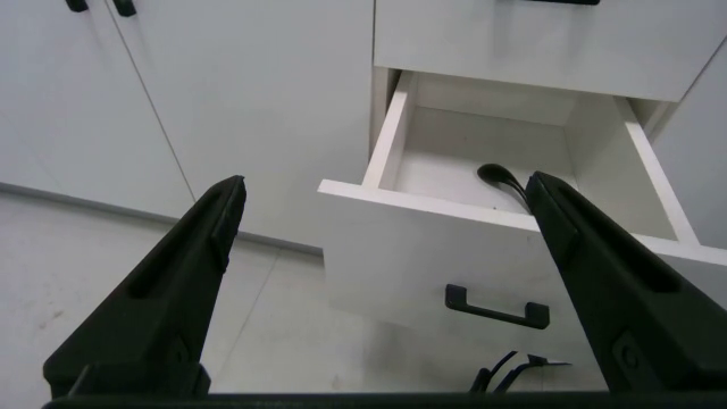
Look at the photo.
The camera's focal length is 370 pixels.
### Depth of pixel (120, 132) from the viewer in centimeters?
Maybe 68.3 cm.

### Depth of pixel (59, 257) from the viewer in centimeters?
Maybe 90.0 cm.

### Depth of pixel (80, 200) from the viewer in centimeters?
Maybe 98.7 cm.

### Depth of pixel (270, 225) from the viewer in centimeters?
Maybe 77.1 cm.

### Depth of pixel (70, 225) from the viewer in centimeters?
Maybe 95.8 cm.

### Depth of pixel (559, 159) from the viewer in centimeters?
Maybe 61.4 cm.

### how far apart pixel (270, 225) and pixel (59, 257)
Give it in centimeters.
They're about 58.1 cm apart.

